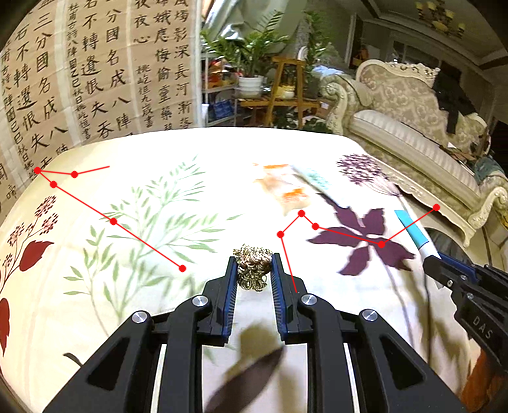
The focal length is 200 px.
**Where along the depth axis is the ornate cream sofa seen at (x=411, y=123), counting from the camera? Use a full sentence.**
Along the camera's viewing axis, the ornate cream sofa seen at (x=411, y=123) is 53.6 inches out.

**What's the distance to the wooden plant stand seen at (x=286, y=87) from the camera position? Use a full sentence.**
The picture puts the wooden plant stand seen at (x=286, y=87) at a depth of 42.0 inches.

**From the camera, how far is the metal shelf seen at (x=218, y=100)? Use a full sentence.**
Relative to the camera, the metal shelf seen at (x=218, y=100) sits at a depth of 48.8 inches.

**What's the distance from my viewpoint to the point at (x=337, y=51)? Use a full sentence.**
The z-distance from the camera to the point at (x=337, y=51) is 110.1 inches.

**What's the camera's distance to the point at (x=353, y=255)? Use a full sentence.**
The point at (x=353, y=255) lies at roughly 7.1 inches from the camera.

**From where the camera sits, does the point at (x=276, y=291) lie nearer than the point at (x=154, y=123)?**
yes

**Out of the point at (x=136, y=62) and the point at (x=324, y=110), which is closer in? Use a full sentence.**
In this photo, of the point at (x=136, y=62) and the point at (x=324, y=110), the one closer to the camera is the point at (x=136, y=62).

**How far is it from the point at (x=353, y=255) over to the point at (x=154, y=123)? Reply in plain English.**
Straight-line distance, the point at (x=353, y=255) to the point at (x=154, y=123): 37.4 inches.

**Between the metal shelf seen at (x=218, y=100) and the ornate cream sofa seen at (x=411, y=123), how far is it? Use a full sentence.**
The distance from the ornate cream sofa seen at (x=411, y=123) to the metal shelf seen at (x=218, y=100) is 69.4 inches.

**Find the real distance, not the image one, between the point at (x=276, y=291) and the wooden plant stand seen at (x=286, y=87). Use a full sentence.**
The 3D distance between the point at (x=276, y=291) and the wooden plant stand seen at (x=286, y=87) comes to 49.6 inches.

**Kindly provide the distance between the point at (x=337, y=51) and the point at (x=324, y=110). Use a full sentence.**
From the point at (x=337, y=51) to the point at (x=324, y=110) it is 81.2 inches.

